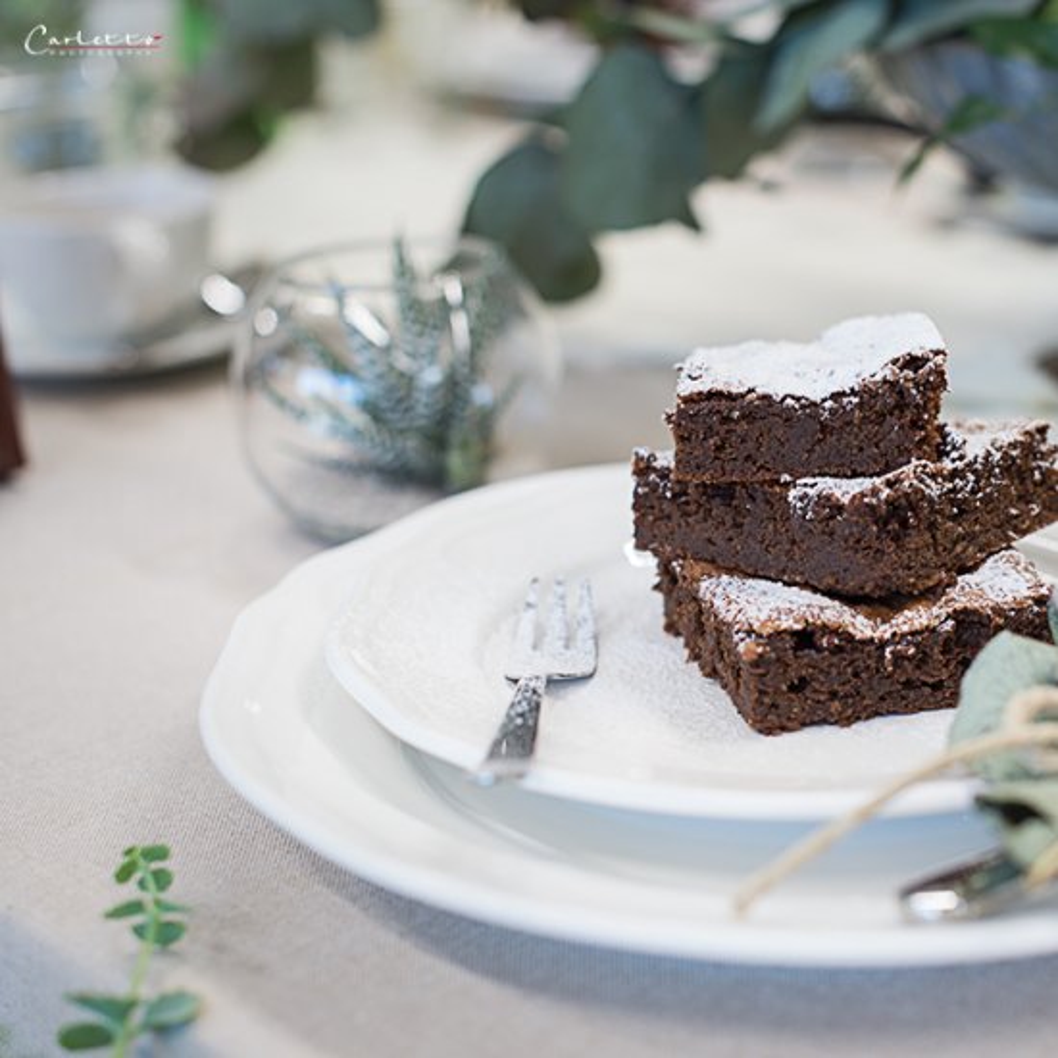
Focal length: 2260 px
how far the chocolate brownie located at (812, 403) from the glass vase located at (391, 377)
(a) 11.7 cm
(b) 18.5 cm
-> b
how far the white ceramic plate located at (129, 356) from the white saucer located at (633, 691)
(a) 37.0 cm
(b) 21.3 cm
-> a
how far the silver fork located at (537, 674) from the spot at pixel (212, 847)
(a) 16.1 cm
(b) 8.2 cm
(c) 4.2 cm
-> b
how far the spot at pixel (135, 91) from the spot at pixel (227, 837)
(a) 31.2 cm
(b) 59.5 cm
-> b
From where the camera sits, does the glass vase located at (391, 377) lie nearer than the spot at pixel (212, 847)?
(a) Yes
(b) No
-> b
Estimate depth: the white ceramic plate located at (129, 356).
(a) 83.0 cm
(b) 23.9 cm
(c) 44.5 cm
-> a
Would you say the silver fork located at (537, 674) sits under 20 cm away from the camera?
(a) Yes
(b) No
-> b
